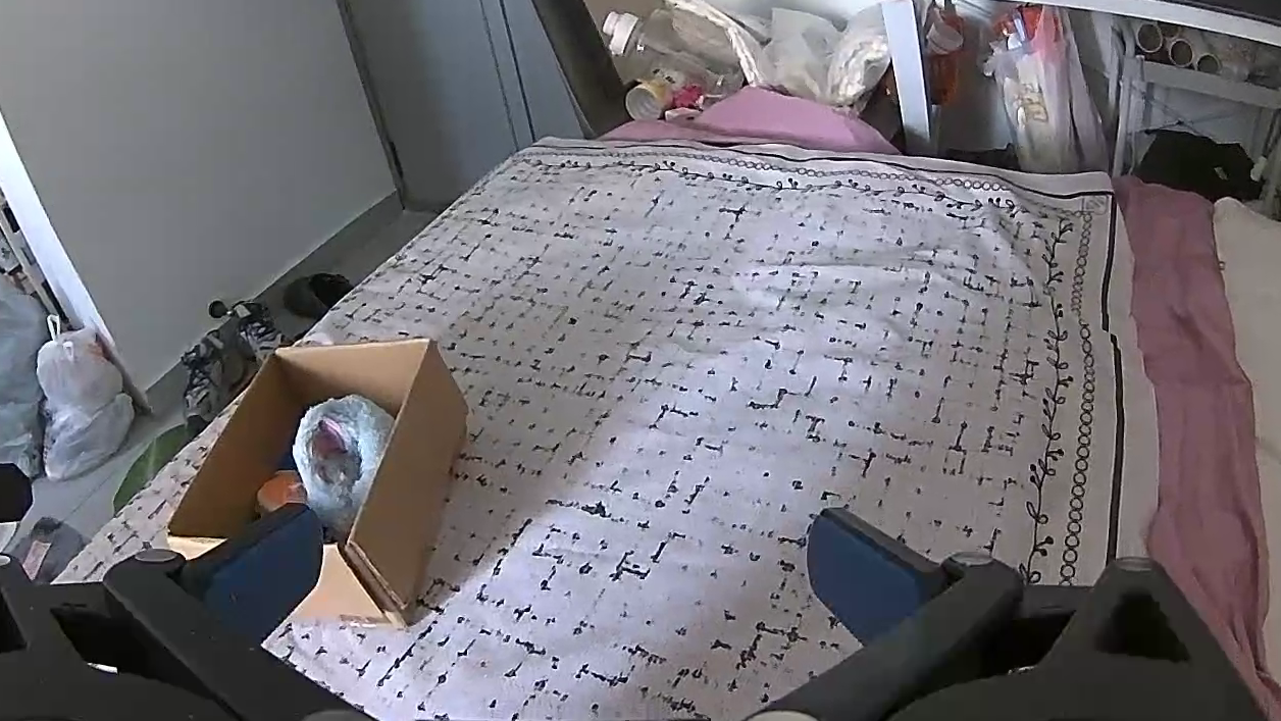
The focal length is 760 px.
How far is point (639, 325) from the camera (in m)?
0.677
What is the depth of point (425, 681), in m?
0.427
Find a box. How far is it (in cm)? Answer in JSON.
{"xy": [408, 482], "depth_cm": 49.3}
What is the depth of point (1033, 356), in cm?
51.4
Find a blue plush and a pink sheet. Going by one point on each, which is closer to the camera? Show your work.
Blue plush: at (339, 457), depth: about 48.9 cm
Pink sheet: at (1193, 370), depth: about 43.7 cm
Comparison: 43.7 < 48.9
Closer: pink sheet
